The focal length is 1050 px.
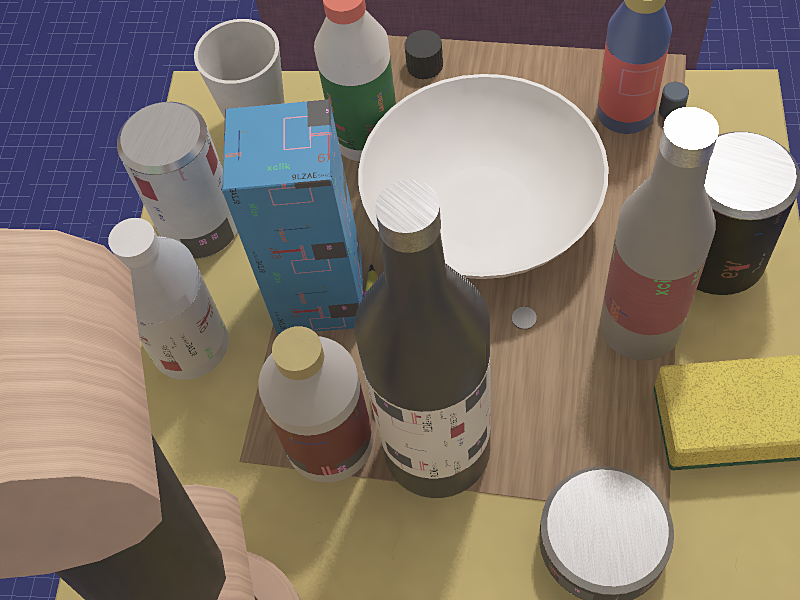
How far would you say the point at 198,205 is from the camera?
30.89 inches

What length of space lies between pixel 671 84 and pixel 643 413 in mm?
285

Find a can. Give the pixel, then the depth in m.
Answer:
(605, 534), 0.674 m

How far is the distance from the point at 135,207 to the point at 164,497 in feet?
4.74

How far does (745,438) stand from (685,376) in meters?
0.06

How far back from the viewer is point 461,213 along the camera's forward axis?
2.761 ft

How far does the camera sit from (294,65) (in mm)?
1392

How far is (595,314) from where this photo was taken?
79.2cm

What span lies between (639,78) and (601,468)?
1.020 ft

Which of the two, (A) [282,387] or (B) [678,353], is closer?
(A) [282,387]

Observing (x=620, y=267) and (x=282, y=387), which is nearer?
(x=282, y=387)

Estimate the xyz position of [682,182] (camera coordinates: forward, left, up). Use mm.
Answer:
(604, -162, 68)

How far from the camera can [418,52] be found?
899 mm

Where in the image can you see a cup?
[240, 60]

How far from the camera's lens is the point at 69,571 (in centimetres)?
42.5

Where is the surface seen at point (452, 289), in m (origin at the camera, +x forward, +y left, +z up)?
(0.546, -0.027, 0.005)

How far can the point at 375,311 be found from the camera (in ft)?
1.83

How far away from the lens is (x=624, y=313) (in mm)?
724

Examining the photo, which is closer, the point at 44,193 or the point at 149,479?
the point at 149,479
